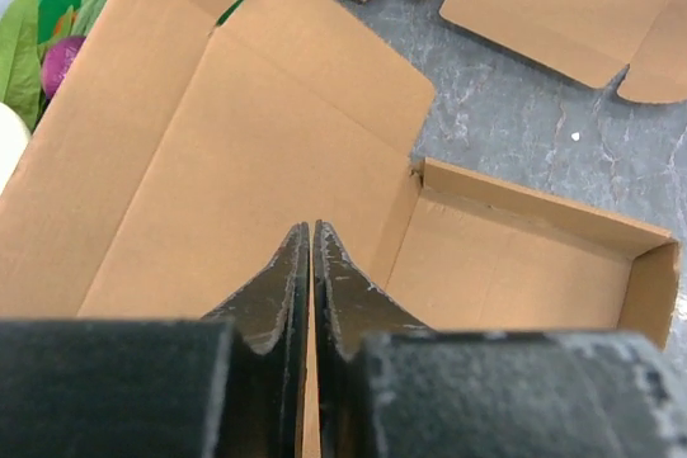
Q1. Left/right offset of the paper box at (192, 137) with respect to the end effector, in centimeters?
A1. left: 6.7 cm

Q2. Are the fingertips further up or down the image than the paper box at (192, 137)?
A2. down

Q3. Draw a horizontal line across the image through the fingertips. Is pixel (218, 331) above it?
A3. no

